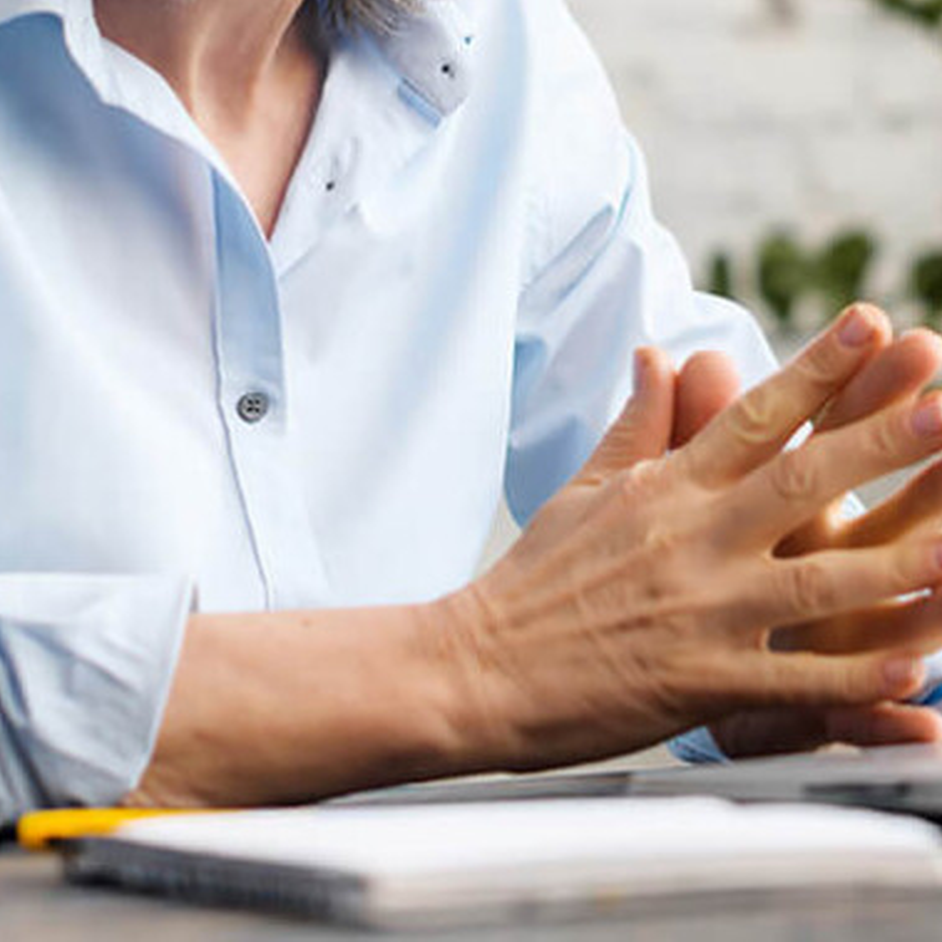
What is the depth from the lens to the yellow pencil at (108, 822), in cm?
109.7
